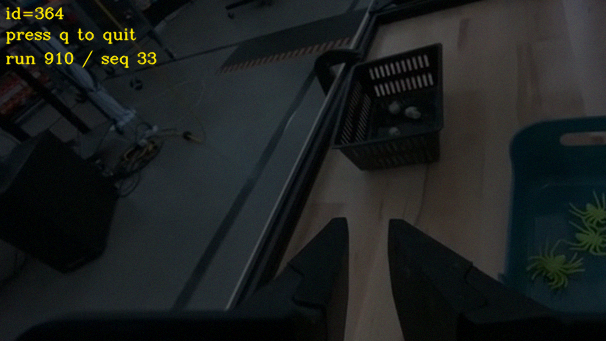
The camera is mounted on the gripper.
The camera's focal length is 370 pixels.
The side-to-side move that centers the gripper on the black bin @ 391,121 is 2 inches right.
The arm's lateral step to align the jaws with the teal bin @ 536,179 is 6 inches right.
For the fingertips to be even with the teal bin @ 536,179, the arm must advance 7 inches.
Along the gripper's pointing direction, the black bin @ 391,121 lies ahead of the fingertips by 13 inches.
